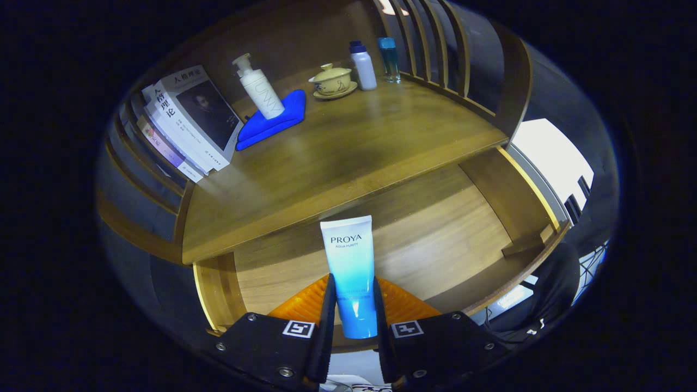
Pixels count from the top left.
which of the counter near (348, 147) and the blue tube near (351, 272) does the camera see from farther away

The counter, by depth.

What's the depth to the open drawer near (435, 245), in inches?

9 in.

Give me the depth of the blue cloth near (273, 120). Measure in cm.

Maybe 25 cm.

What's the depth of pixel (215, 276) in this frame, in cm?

The camera is 21 cm from pixel (215, 276).

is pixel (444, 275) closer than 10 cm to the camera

no

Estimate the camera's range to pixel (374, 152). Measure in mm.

It's 187 mm away.

